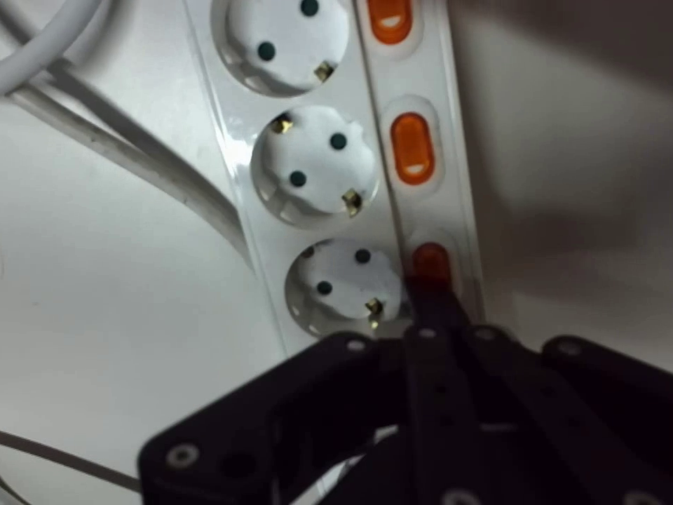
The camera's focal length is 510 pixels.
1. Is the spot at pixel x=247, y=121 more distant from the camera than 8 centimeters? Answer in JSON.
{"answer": true}
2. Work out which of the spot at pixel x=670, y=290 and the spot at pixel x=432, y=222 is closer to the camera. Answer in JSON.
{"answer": "spot at pixel x=432, y=222"}
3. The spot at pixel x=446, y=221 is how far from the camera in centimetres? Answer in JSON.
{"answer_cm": 16.6}
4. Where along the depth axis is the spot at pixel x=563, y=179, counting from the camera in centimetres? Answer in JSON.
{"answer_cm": 19.5}
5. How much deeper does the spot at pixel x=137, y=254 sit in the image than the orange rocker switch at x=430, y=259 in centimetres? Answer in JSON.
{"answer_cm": 4.7}
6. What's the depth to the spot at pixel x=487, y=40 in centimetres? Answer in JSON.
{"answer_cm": 17.9}
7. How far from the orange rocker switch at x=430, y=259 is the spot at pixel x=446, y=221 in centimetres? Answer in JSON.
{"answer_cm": 1.3}
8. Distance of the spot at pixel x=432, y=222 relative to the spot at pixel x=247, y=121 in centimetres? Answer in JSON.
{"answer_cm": 6.6}
